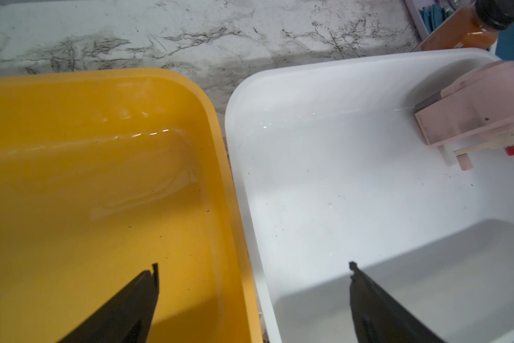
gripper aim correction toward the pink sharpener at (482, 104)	Right by 9.6 inches / up by 1.9 inches
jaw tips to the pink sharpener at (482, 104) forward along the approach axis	5.9 inches
